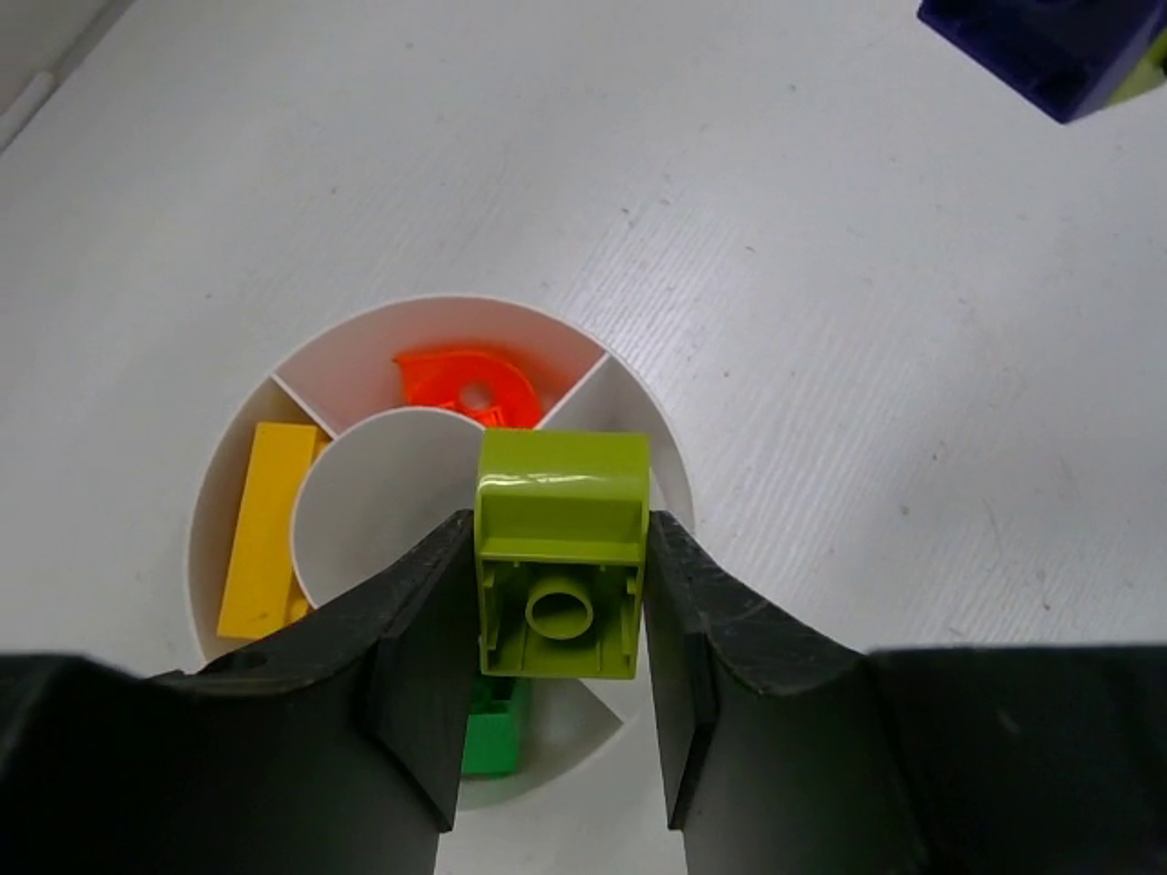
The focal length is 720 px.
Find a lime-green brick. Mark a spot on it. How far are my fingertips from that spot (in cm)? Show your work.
Where the fingertips would meet: pixel (560, 525), depth ≈ 14.9 cm
Lime-green brick: pixel (560, 502), depth ≈ 12.7 cm
Forward = object depth − fingertip depth = 12.7 − 14.9 = -2.2 cm
Right of the fingertips ≈ 0.1 cm
Down from the fingertips ≈ -0.6 cm
Total distance = √(forward² + right² + down²) = √((-2.2)² + 0.1² + (-0.6)²) = 2.3 cm
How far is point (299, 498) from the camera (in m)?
0.18
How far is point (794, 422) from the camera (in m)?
0.30
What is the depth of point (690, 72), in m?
0.34
